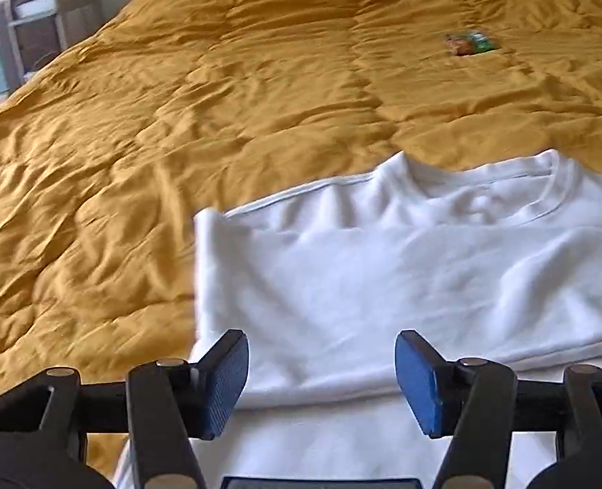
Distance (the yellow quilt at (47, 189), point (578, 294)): 20.7 inches.
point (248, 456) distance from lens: 9.7 inches.
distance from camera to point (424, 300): 12.9 inches.
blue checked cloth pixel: Not in frame.
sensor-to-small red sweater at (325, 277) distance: Not in the image.
